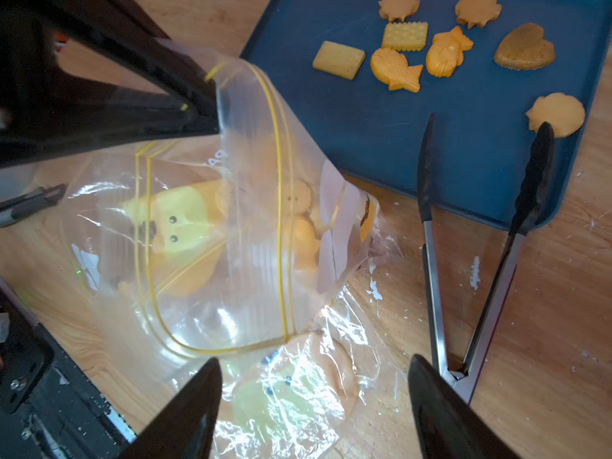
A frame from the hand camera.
Query: Relative to the camera, is the cookies @ (396, 69) nearer than the surface at (399, 358)? (Y/N)
Result: N.
Query: Can you estimate how far the surface at (577, 174) is from the cookies @ (396, 69)?
Result: Approx. 19.5cm.
Query: Compare the surface at (342, 133) with the tray @ (474, 158): which one is closer to the camera?
Result: The tray @ (474, 158).
